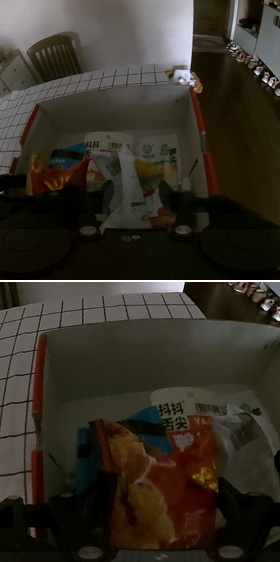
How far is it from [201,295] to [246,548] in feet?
7.091

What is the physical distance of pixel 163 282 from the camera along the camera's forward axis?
1037 millimetres

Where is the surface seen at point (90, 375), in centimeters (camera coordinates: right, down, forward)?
(-5.4, -5.0, 25.4)

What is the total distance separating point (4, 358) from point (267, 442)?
0.363 metres

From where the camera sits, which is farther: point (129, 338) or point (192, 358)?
point (192, 358)

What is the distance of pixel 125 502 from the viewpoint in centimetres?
11.4

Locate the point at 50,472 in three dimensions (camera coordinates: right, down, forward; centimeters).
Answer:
(-6.5, 3.6, 16.2)

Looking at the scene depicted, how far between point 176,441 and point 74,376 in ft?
0.420

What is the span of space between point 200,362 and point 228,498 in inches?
7.75

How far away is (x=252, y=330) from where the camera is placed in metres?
0.235

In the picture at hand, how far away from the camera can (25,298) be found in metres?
0.923

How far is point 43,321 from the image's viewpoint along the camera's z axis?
363 millimetres

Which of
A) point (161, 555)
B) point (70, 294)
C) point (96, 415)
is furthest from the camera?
point (70, 294)

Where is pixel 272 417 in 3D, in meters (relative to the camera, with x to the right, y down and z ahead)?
(0.173, -0.007, 0.281)

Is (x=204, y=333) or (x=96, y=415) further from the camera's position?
(x=96, y=415)

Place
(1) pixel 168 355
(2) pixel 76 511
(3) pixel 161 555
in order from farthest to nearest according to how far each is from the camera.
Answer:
1. (1) pixel 168 355
2. (2) pixel 76 511
3. (3) pixel 161 555

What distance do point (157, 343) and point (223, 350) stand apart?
0.262 ft

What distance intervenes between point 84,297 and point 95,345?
25.2 centimetres

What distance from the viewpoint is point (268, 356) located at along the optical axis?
269 millimetres

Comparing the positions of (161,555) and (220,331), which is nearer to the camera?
(161,555)

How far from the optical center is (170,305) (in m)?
0.408

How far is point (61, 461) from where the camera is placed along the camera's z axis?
0.707 ft

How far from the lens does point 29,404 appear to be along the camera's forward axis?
0.280 metres
